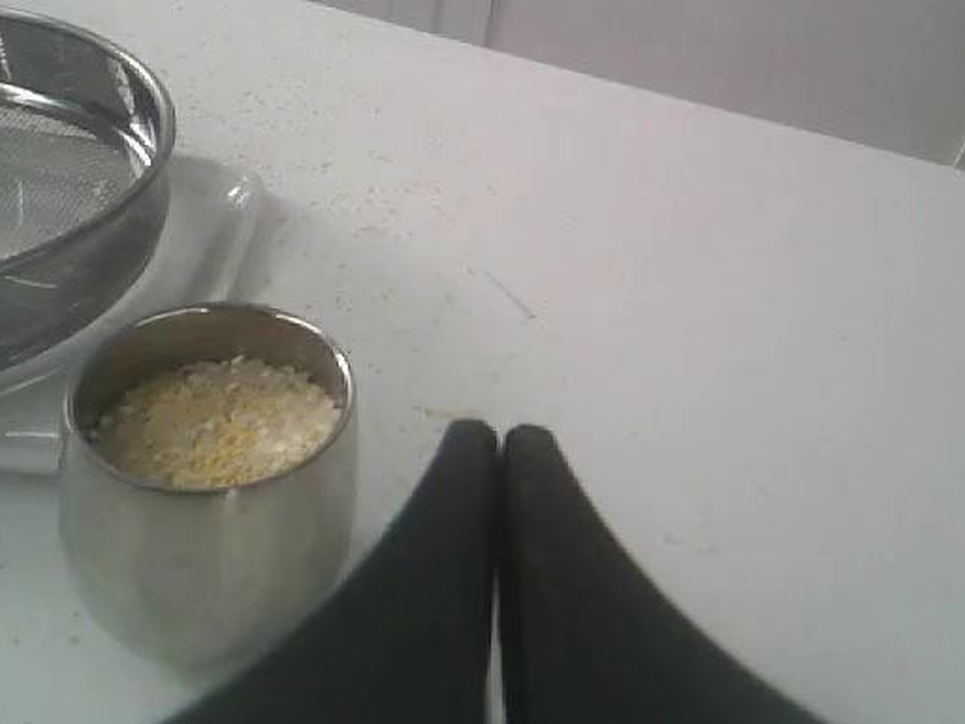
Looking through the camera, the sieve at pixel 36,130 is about 43.6 centimeters away.
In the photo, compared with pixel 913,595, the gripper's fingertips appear higher.
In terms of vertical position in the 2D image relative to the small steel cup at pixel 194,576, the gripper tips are further up.
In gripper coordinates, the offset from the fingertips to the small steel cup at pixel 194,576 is 6.9 centimeters to the left, 7.4 centimeters down and 7.5 centimeters forward.
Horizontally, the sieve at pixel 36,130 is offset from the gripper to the left.
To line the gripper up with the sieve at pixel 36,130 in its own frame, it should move 21.2 centimeters to the left and 3.0 centimeters down.
